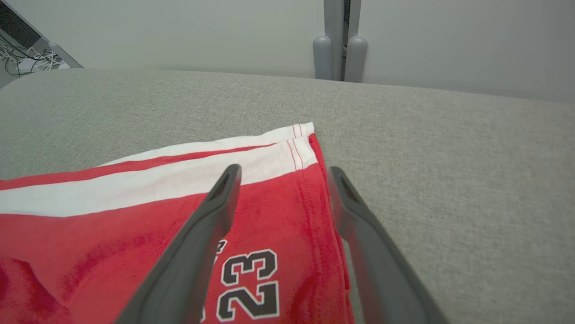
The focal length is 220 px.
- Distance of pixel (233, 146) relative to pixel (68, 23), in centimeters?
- Looks like 87.6 cm.
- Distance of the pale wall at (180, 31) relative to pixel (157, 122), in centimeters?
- Looks like 43.4 cm.
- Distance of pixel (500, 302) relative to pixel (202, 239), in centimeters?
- Looks like 15.5 cm.
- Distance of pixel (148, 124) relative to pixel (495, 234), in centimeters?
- Looks like 30.0 cm.
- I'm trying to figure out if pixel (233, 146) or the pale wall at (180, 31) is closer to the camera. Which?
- I'd say pixel (233, 146).
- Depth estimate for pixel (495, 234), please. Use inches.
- About 5.0 in.
